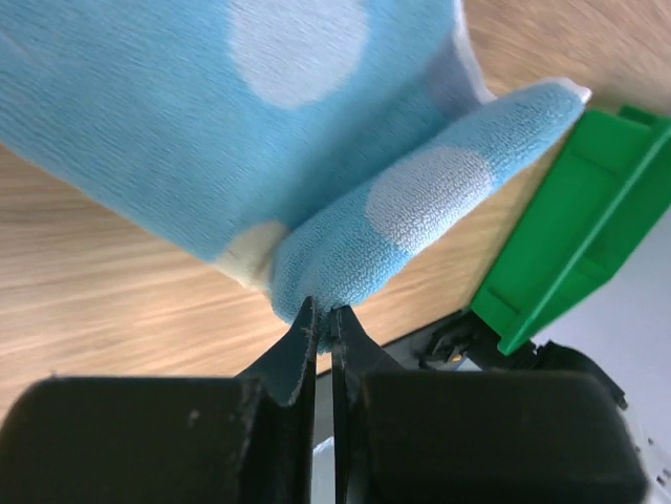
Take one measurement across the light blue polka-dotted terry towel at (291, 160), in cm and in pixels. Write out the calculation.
True size ≈ 16.4 cm
Edge pixels: (30, 160), (534, 160)
Size in the image = 534 - 30 = 504 px
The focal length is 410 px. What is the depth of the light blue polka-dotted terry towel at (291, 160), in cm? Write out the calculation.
Distance = focal length · true size / size in the image = 410 · 16.4 / 504 = 13.3 cm
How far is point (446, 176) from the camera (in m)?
0.14
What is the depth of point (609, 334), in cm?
66.9
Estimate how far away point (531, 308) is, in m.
0.38
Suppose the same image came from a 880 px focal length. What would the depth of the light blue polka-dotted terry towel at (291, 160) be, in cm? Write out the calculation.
Distance = focal length · true size / size in the image = 880 · 16.4 / 504 = 28.6 cm
